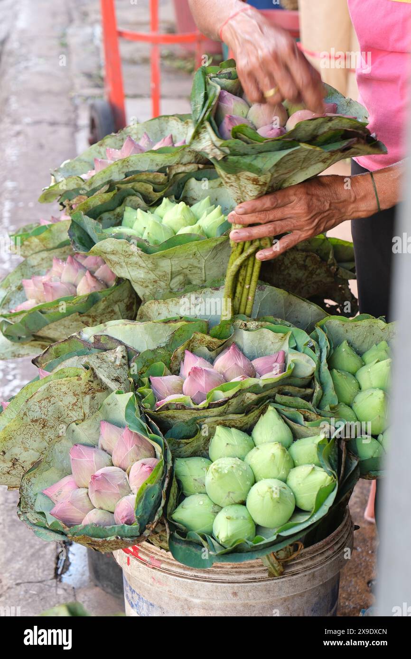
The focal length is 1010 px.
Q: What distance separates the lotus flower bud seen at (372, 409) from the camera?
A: 142.5 centimetres.
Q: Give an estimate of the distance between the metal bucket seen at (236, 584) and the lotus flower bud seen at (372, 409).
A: 31.1 centimetres.
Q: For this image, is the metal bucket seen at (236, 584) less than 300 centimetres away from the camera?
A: Yes.
